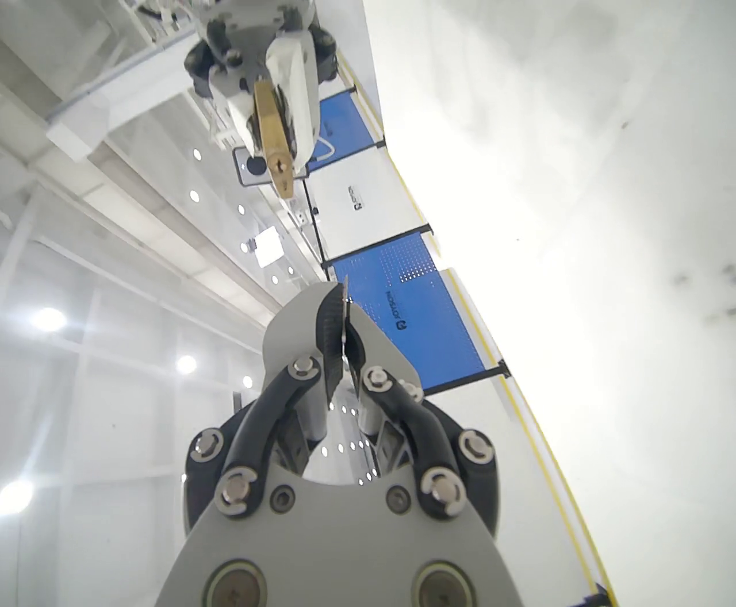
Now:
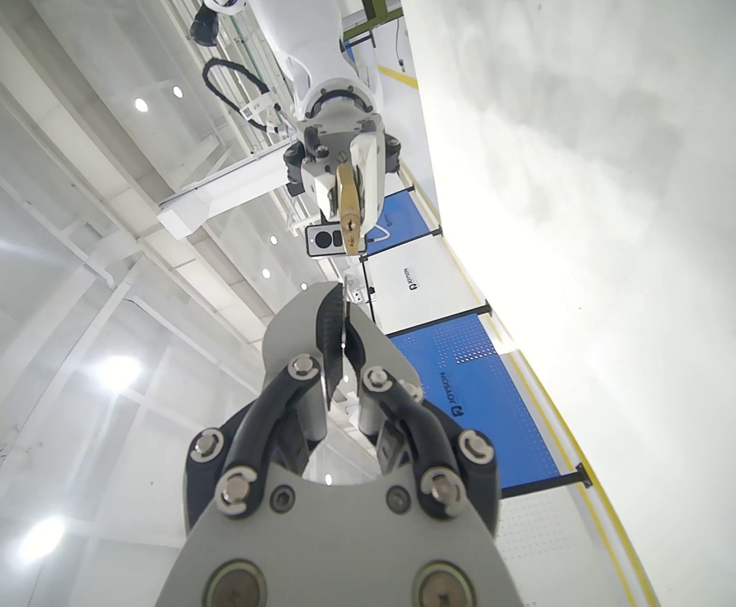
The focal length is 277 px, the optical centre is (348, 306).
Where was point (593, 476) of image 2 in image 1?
[511, 371]
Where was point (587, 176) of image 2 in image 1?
[535, 94]
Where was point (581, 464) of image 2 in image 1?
[502, 360]
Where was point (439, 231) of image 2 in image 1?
[383, 143]
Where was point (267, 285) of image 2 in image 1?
[198, 210]
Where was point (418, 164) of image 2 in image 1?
[360, 59]
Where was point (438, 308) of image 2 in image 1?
[384, 228]
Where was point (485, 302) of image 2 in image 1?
[427, 222]
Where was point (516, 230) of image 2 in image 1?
[459, 150]
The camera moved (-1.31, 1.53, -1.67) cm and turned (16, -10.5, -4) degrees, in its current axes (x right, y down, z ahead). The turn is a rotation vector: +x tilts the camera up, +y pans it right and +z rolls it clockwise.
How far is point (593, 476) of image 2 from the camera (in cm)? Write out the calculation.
In image 1: (511, 371)
Lens distortion: too large to triangulate
Estimated depth ~ 144.5 cm
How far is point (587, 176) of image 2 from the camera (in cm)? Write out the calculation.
In image 1: (535, 94)
Lens distortion: too large to triangulate
Estimated depth ~ 20.6 cm
